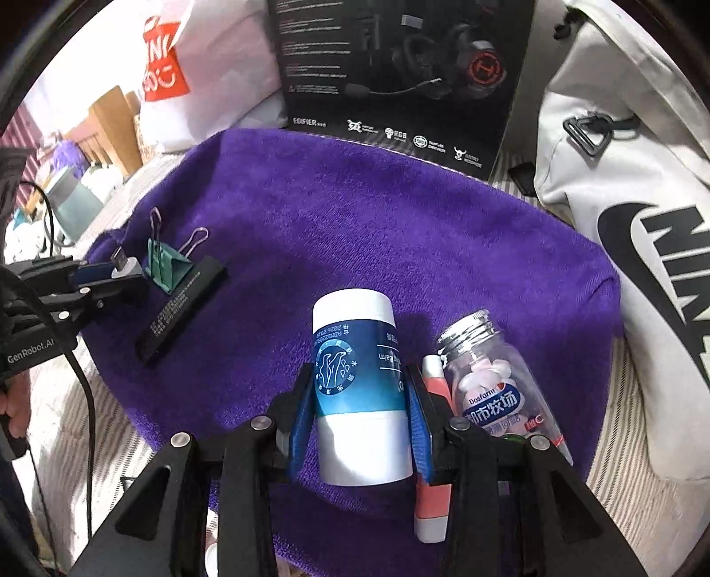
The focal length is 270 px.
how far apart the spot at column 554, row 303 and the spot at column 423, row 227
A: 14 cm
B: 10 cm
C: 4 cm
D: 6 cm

B

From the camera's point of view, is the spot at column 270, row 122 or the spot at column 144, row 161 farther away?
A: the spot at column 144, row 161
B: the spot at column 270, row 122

A

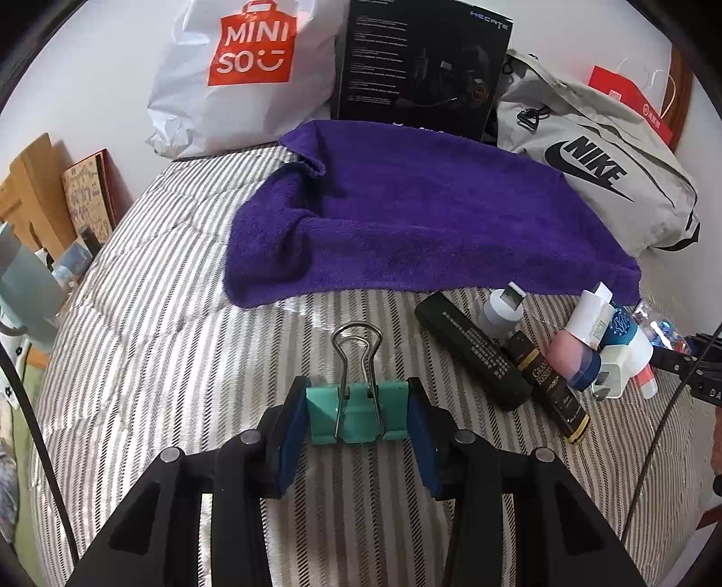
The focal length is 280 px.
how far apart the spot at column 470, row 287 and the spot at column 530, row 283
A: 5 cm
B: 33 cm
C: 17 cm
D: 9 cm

A

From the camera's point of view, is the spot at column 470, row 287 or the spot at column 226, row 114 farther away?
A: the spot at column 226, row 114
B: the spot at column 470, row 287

A

